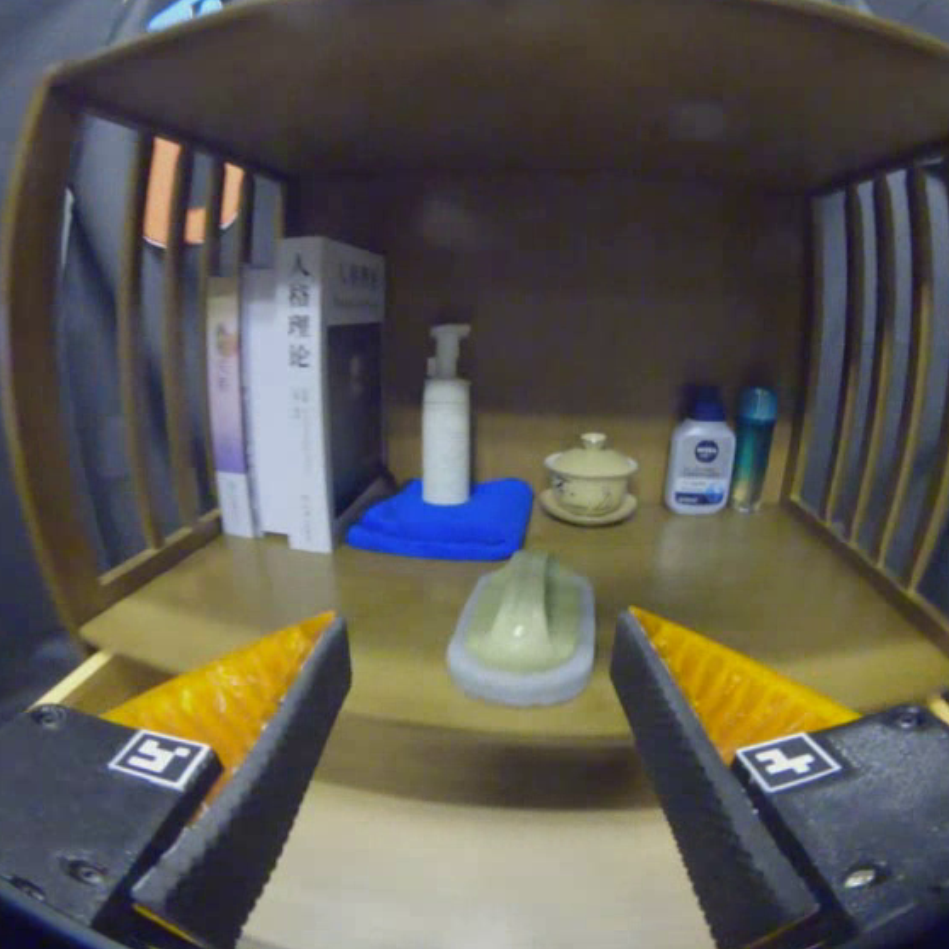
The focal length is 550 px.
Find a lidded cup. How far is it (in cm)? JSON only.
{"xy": [590, 477], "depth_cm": 44.7}
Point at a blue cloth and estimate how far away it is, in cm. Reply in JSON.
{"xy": [444, 519], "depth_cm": 42.8}
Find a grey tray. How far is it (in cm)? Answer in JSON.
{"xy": [522, 630], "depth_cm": 24.0}
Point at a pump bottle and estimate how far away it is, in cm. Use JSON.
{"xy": [446, 420], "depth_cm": 48.7}
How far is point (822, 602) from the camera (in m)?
0.31
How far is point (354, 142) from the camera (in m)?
0.39
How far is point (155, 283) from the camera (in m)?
0.83
